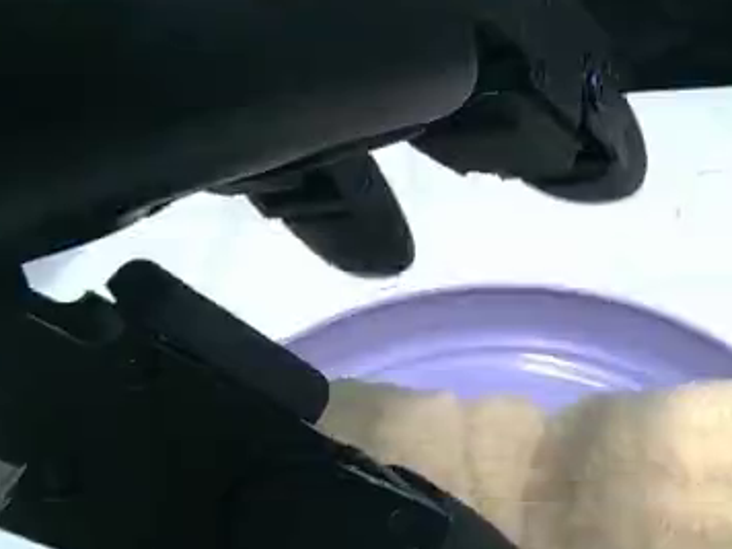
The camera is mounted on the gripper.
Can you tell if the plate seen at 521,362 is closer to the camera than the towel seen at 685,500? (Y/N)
N

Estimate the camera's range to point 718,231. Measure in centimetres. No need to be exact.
35 cm

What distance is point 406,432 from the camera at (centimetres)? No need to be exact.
19 cm

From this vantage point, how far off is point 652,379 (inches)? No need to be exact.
10 in

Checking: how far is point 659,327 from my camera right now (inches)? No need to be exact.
10 in

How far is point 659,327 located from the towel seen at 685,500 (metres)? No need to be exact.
0.11 m

